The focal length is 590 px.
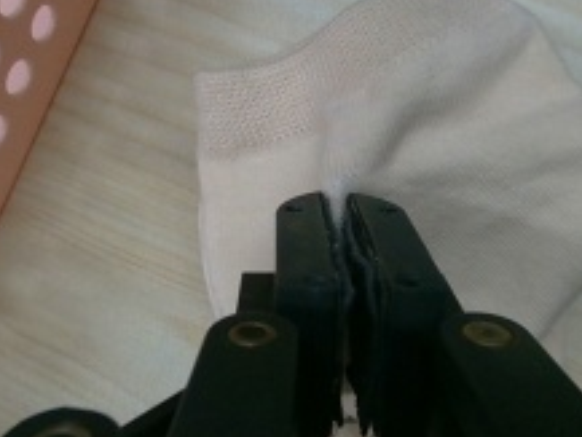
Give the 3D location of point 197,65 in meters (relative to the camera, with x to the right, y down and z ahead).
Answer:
(-0.027, -0.044, 0.165)

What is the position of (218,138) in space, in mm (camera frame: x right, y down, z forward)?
(-18, -20, 147)

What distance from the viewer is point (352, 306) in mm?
91

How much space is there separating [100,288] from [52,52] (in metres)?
0.07

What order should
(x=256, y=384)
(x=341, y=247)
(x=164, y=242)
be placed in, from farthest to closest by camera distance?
(x=164, y=242) → (x=341, y=247) → (x=256, y=384)

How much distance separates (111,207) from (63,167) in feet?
0.06

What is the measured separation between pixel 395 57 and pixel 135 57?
0.08m

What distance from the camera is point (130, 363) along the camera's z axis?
0.16 metres

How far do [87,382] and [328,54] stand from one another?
0.11m

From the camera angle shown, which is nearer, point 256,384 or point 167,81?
point 256,384

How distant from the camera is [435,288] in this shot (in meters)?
0.08

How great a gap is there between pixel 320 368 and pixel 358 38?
8.6 centimetres

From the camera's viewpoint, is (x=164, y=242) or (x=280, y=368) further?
(x=164, y=242)

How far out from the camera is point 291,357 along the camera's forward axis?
0.224 ft

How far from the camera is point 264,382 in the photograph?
0.06m

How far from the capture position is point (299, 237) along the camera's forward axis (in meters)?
0.09

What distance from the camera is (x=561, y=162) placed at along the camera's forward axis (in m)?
0.13

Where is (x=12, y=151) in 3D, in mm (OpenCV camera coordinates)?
(-75, -18, 155)

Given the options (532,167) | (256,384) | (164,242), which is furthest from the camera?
(164,242)

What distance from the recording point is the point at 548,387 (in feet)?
0.20

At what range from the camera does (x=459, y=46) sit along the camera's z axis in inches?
5.14

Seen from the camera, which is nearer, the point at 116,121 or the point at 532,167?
the point at 532,167
